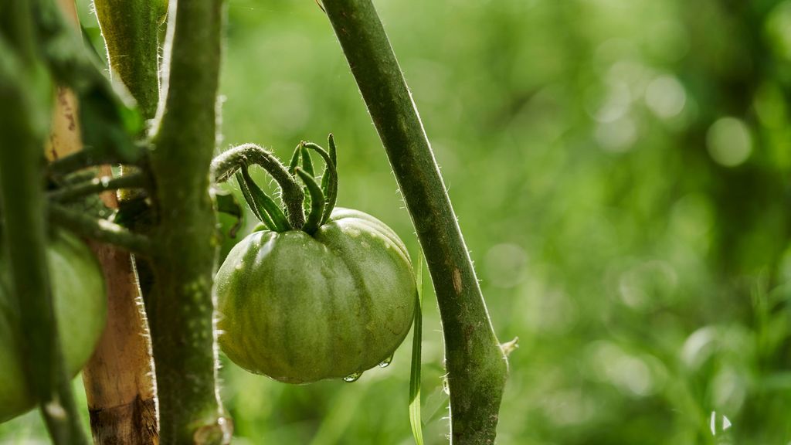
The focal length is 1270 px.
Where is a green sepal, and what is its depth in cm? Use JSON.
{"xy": [327, 181], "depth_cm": 44.1}
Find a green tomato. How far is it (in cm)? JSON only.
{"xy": [317, 300], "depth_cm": 39.6}
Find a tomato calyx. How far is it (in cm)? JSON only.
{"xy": [286, 185], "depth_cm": 40.6}
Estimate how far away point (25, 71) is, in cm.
25.7
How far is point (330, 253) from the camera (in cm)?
40.7
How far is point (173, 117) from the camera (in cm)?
29.6
